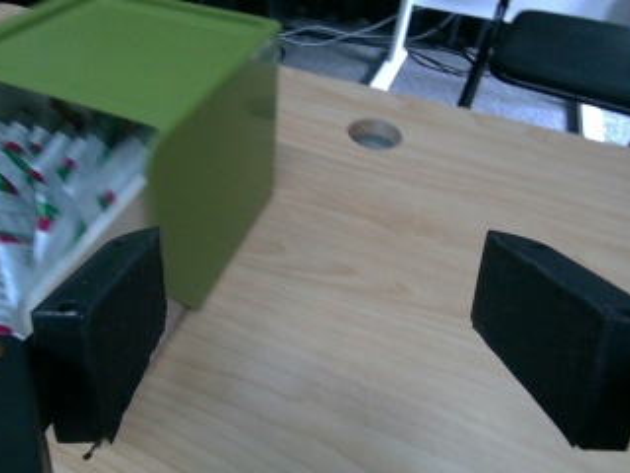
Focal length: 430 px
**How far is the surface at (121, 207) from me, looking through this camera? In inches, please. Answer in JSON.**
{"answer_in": 5.9}

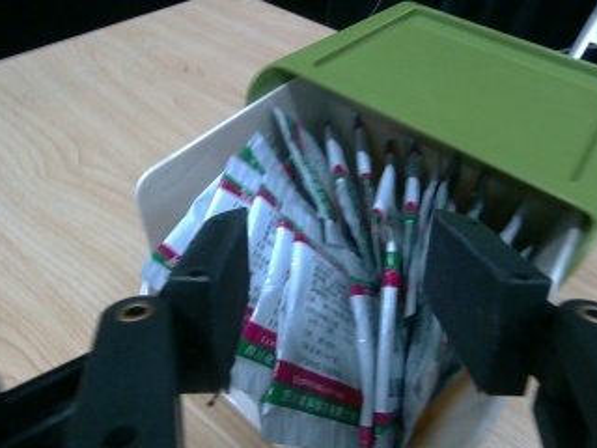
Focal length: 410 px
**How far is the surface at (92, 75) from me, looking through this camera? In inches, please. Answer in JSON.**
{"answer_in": 16.2}

